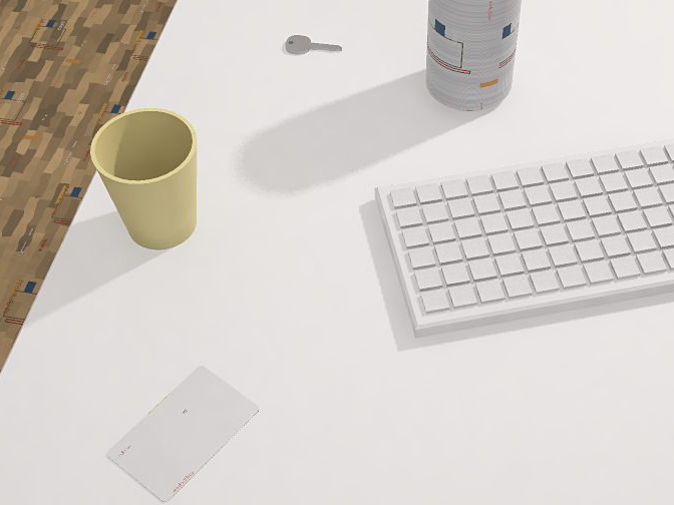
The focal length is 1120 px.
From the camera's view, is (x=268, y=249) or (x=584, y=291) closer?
(x=584, y=291)

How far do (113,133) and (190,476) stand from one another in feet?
0.809

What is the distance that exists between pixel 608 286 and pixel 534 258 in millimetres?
53

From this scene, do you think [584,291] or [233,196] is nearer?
[584,291]

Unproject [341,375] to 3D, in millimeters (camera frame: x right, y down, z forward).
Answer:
(3, 81, 735)

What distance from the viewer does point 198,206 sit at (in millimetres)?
833

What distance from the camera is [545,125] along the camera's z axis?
2.869 feet

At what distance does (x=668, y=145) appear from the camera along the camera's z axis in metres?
0.833

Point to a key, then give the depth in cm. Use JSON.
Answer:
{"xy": [306, 45], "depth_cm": 93.9}

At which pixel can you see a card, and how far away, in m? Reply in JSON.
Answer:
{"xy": [183, 433], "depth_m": 0.711}

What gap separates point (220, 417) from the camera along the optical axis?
71.7 centimetres

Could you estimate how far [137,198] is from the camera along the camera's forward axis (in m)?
0.753

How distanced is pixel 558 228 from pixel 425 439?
0.186 metres

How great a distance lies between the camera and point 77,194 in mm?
1711

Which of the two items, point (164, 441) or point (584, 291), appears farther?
point (584, 291)

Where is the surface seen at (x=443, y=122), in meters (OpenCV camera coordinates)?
(0.084, -0.102, 0.880)

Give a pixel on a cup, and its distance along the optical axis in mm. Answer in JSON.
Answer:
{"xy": [144, 157], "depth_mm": 808}

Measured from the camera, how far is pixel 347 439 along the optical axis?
705mm

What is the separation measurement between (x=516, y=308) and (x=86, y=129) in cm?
119.7

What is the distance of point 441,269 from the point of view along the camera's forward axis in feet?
2.520
